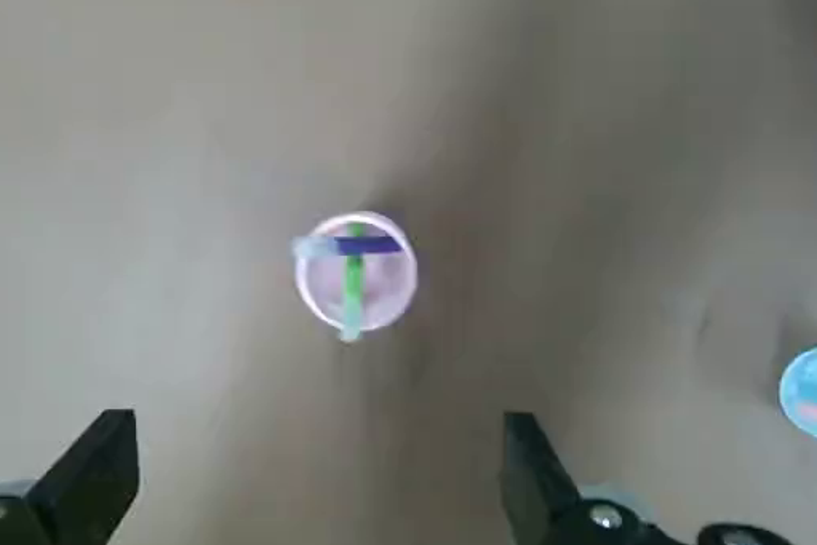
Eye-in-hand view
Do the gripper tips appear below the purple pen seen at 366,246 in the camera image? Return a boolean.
true
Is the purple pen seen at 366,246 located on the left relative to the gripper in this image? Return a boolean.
false
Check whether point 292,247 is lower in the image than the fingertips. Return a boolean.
false
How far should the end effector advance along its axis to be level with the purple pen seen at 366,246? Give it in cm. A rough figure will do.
37cm
